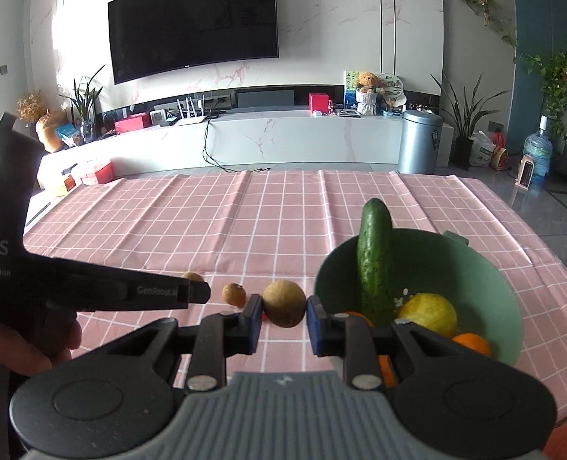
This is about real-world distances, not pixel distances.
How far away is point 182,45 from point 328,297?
6.266ft

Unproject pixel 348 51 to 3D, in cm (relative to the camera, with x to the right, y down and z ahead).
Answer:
(43.4, -120.2, 156.8)

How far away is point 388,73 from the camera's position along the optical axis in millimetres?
1627

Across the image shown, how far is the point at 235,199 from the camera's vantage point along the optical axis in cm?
51.6

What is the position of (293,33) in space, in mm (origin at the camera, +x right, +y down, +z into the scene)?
(60, -1300, 1515)

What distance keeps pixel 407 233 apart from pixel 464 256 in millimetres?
70

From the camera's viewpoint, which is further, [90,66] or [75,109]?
[75,109]

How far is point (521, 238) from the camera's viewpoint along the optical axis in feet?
1.249

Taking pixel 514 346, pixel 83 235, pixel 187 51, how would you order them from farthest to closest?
pixel 187 51 → pixel 83 235 → pixel 514 346

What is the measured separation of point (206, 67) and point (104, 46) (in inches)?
35.60

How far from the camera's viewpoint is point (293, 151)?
1.737 m

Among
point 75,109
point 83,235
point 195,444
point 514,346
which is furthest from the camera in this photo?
point 75,109

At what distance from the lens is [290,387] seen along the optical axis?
0.055 meters

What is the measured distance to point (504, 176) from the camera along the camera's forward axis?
164.5 centimetres

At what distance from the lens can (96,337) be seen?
0.857 ft

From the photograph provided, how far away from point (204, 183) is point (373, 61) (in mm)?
1643

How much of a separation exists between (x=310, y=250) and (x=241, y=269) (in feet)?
0.324

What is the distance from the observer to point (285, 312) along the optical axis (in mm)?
127

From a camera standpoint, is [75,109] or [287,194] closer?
[287,194]

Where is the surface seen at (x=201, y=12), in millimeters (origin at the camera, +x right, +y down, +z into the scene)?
(-530, -1403, 1340)

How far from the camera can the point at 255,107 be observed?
1.847 metres

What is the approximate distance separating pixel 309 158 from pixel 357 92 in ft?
1.838

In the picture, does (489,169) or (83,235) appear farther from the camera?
(489,169)
